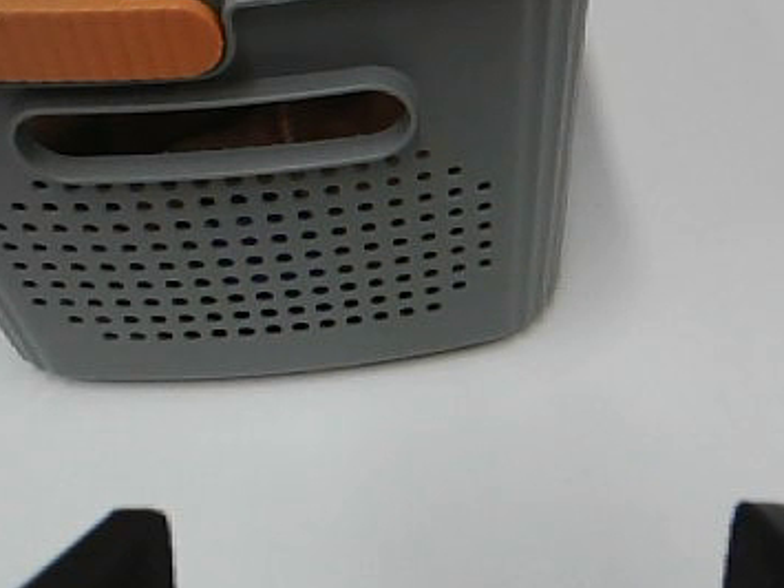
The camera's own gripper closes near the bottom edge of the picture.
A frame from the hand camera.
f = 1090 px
Quick sanity check: is the grey perforated basket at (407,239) closer than 20 inches to the end effector tips?
yep
